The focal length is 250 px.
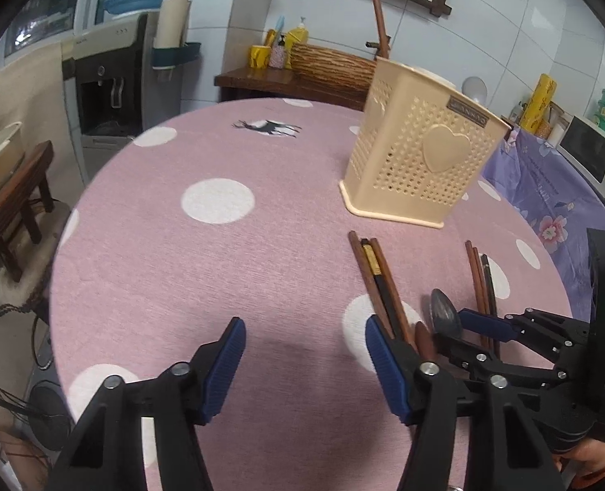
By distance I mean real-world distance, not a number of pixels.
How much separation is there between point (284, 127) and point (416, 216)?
0.254 m

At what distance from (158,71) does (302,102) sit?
470 mm

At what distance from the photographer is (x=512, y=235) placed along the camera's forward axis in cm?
33.3

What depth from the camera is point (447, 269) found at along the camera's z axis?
22.7 cm

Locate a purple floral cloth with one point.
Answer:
[550,194]

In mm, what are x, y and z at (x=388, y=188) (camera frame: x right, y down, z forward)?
(84, -57, 231)

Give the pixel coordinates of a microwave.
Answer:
[591,154]

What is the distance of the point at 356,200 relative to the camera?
9.63 inches

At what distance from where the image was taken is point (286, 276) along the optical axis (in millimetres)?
183

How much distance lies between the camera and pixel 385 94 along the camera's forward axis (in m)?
0.173

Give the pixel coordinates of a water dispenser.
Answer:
(109, 92)

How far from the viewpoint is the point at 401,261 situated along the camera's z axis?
0.220 meters

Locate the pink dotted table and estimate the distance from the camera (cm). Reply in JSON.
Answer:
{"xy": [223, 267], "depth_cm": 17.7}

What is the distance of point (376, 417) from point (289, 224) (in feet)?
0.554

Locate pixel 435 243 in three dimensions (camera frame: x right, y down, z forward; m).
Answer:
(0.148, -0.003, 0.252)

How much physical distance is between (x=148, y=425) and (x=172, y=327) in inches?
2.57

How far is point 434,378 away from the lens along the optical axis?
2.53 inches

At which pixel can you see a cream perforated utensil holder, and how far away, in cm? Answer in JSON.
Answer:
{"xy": [420, 145], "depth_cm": 19.0}

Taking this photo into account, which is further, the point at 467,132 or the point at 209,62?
the point at 209,62

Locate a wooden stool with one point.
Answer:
[15, 202]

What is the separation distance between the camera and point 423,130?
0.586ft

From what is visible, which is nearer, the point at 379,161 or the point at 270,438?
the point at 270,438

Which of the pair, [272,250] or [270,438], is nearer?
[270,438]
